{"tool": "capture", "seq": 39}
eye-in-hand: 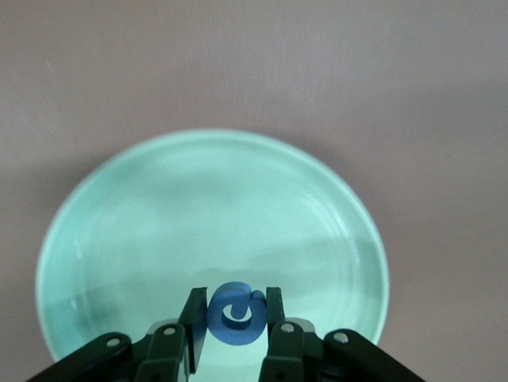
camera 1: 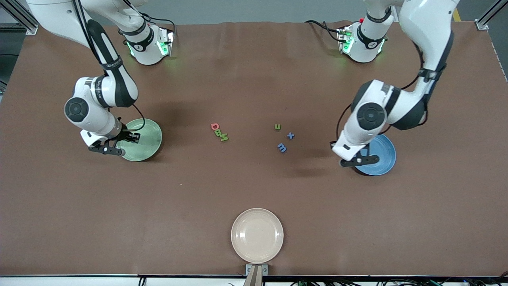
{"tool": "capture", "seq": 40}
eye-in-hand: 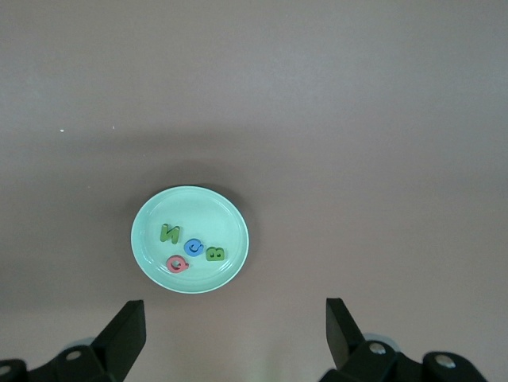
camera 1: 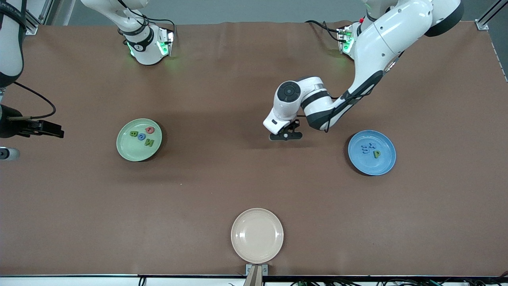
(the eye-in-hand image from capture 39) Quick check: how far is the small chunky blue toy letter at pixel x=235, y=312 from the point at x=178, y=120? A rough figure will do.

4 inches

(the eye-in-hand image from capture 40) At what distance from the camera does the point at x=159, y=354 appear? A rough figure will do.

24 inches

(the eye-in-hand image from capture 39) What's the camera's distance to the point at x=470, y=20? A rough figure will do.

7 inches

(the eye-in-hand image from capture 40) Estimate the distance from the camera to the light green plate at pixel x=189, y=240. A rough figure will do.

21 inches

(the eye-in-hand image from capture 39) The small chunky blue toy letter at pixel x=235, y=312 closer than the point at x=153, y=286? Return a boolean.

true

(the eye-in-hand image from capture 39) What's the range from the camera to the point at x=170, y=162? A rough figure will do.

7 inches

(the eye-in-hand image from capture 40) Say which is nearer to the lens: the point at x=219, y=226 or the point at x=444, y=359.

the point at x=444, y=359

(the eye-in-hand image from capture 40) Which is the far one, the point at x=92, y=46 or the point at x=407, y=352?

the point at x=407, y=352

